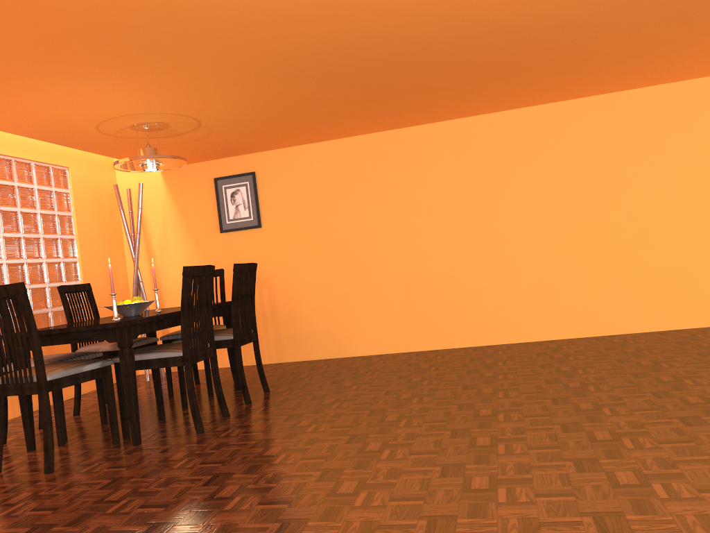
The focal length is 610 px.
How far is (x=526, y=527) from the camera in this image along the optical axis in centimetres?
155

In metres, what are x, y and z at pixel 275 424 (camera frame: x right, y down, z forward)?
(-0.38, 0.75, 2.93)

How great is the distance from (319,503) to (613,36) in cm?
269

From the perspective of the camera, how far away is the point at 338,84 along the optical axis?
3400mm

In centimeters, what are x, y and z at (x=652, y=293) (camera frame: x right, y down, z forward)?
(210, 19, 434)

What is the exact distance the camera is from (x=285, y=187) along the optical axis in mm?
4940

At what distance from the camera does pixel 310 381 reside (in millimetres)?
3980

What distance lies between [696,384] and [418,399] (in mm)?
1268

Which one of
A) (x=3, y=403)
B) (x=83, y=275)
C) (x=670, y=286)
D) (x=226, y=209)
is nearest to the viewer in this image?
(x=3, y=403)

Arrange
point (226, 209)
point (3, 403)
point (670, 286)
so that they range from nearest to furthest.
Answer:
point (3, 403) → point (670, 286) → point (226, 209)

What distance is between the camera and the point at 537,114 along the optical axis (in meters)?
4.49

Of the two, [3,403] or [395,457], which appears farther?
[3,403]

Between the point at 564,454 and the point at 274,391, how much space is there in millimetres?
2093

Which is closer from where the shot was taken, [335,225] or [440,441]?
[440,441]

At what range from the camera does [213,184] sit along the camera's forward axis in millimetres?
5082

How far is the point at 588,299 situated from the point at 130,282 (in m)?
3.71

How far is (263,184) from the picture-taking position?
4980 mm

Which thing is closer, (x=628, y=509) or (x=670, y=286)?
(x=628, y=509)

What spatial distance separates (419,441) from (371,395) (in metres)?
0.95

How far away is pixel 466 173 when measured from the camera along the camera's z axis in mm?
4610

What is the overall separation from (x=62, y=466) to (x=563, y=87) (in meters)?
3.62

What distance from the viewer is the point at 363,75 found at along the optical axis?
3.30 metres

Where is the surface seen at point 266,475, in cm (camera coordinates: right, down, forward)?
(-32, 74, 220)
